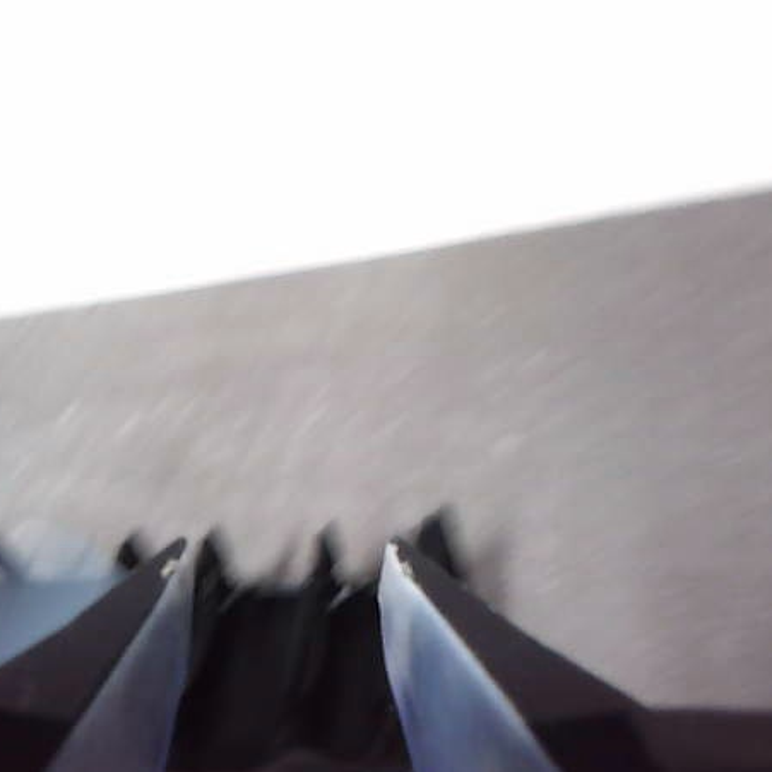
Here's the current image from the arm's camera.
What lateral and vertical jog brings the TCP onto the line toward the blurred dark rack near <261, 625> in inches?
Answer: left: 0.6 / down: 8.7
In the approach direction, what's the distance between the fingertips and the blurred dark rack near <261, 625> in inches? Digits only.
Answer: 10.9
